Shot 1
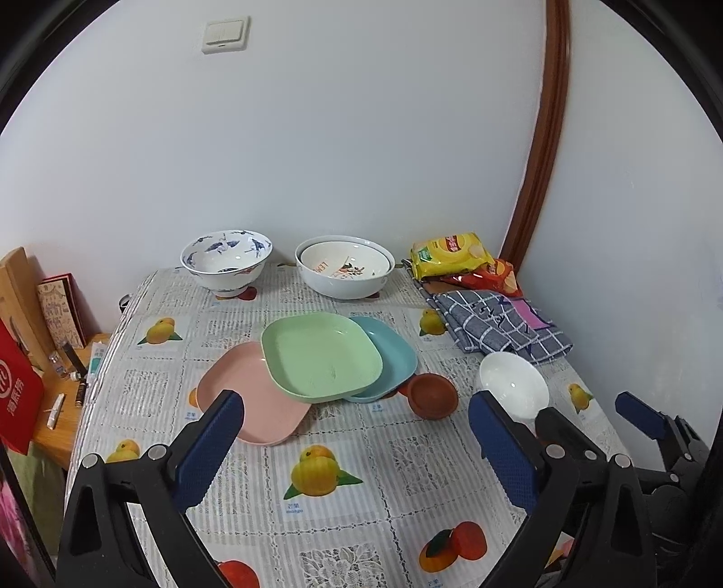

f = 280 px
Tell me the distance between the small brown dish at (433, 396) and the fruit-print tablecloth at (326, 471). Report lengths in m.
Roughly 0.179 m.
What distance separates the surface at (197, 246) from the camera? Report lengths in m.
Roughly 0.483 m.
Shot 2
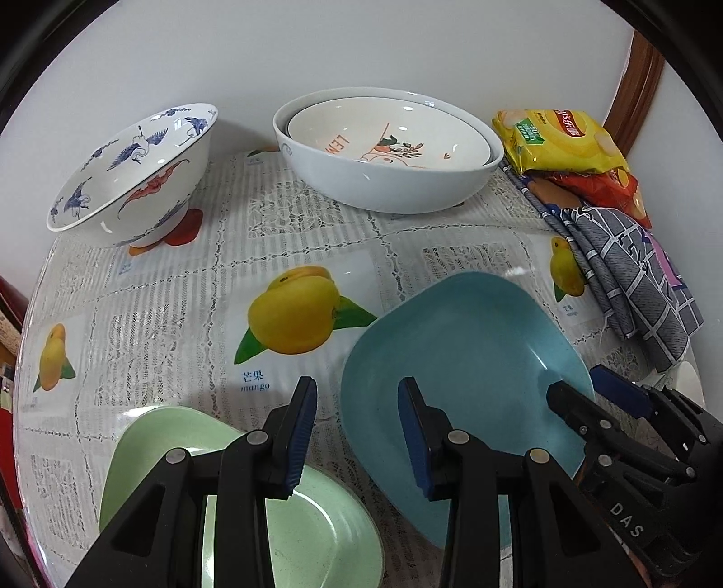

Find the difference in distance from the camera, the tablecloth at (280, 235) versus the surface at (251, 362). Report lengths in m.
Roughly 0.051 m.
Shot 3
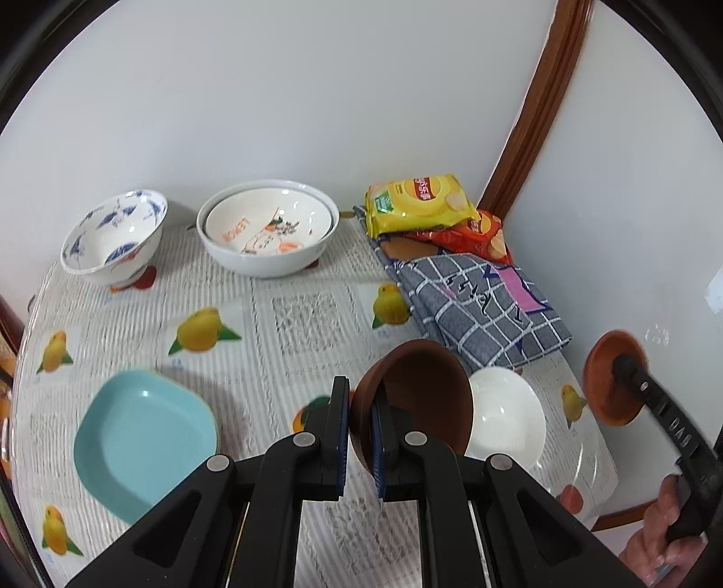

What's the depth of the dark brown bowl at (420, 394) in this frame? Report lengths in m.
Roughly 0.135 m.
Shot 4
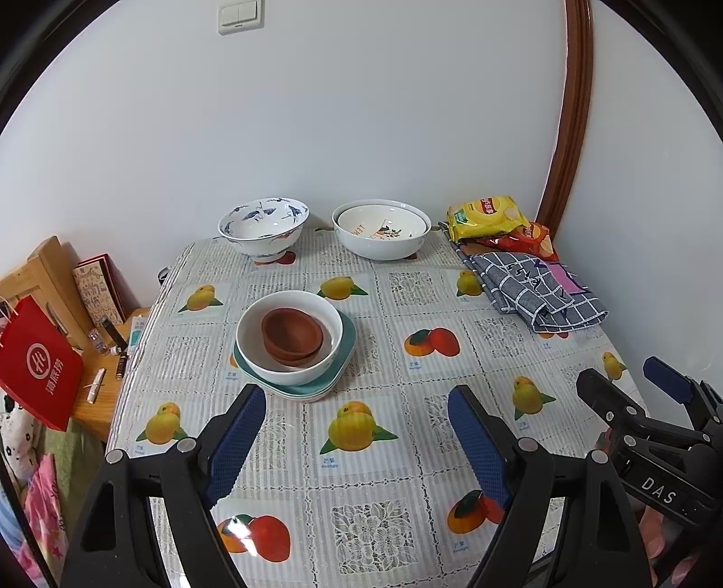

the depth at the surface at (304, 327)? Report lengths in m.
Roughly 0.334 m.
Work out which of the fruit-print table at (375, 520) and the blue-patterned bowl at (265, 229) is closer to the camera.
The fruit-print table.
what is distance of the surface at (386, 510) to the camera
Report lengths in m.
Roughly 0.231 m.
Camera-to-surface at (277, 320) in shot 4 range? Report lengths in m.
Roughly 0.322 m.
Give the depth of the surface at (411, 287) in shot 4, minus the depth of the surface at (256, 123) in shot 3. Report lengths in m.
0.151 m.
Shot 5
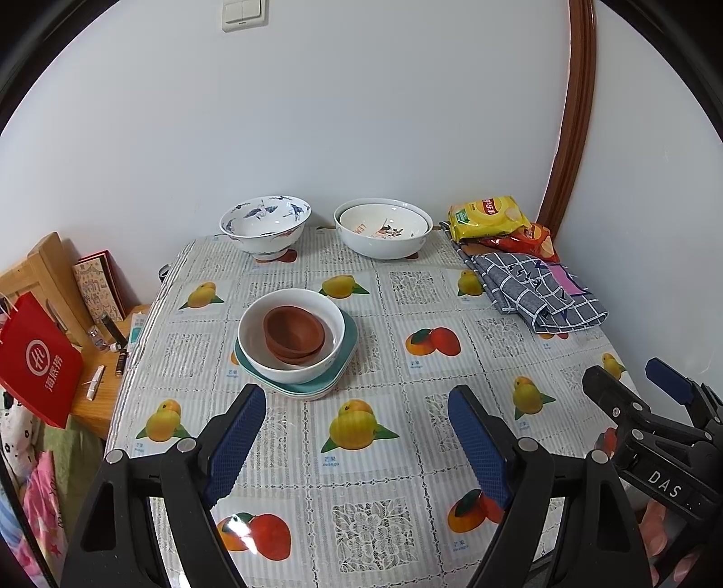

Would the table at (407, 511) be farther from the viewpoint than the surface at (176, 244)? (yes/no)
No.
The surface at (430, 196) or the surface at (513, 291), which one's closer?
The surface at (513, 291).
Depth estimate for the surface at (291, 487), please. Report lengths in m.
Roughly 0.244 m.
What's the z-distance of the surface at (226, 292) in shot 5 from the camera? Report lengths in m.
Roughly 0.445 m.
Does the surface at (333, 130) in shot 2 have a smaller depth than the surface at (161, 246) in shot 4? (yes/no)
Yes.
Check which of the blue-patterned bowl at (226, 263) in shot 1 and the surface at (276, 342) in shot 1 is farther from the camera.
The blue-patterned bowl at (226, 263) in shot 1.
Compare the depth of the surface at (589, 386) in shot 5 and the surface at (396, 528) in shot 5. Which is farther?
The surface at (396, 528) in shot 5.
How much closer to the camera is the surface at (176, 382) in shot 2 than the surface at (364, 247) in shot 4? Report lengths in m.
0.334 m.
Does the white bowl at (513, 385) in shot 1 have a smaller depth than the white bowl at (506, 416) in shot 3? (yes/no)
No.
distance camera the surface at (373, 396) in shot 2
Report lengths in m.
Roughly 0.136 m.
